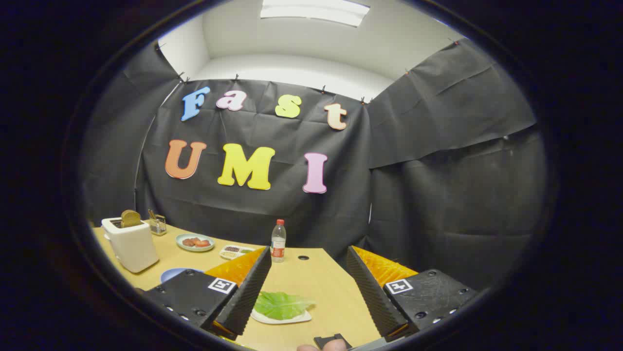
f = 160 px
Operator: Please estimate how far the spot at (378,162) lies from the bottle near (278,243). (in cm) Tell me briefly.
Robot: 90.1 centimeters or so.
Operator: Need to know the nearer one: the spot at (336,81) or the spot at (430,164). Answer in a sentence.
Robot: The spot at (430,164) is closest.
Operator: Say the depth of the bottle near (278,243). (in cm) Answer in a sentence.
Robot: That's 59.1 centimeters.
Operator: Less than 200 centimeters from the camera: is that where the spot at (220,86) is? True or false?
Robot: true
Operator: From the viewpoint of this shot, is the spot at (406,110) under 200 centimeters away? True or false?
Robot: true
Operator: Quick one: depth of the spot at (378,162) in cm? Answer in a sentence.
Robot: It's 107.5 centimeters away.
